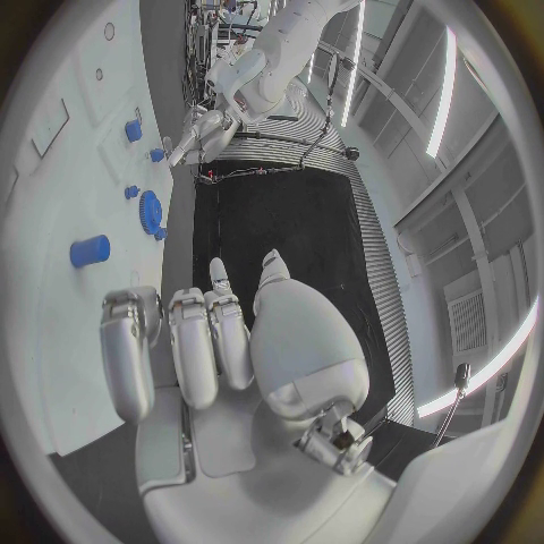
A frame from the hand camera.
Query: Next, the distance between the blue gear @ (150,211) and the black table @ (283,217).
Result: 90cm
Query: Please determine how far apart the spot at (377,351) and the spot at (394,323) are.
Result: 40cm
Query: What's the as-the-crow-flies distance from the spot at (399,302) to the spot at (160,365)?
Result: 190cm
